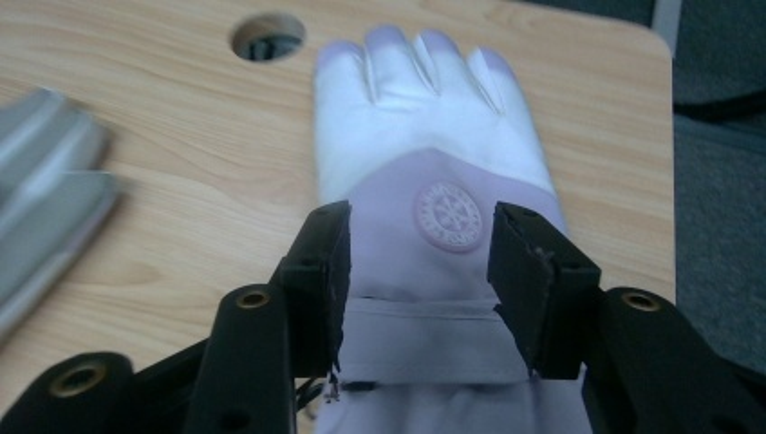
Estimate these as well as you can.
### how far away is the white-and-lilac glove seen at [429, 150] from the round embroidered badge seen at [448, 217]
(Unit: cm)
3.4 cm

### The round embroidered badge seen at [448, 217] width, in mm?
25 mm

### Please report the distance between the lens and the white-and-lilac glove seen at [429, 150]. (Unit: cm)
16.6 cm

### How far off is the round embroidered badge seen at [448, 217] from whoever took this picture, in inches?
5.8 in

